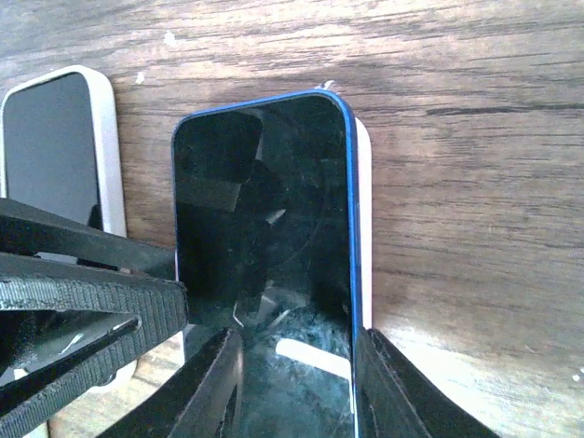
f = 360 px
(1) Does the spot at (219, 394) or the spot at (549, 417) sit farther from the camera? Answer in a sentence.
Solution: The spot at (549, 417) is the more distant one.
(2) Estimate how far from the lens the spot at (453, 321) is. (in mm) Answer in a sentence.
Solution: The camera is 116 millimeters from the spot at (453, 321).
(3) Give the depth of the spot at (474, 53) relative to the camera. (in mm) Answer in a sentence.
Solution: It's about 111 millimeters away.
(4) Distance of the spot at (267, 163) from camera < 60 millimeters? True or false?
Solution: False
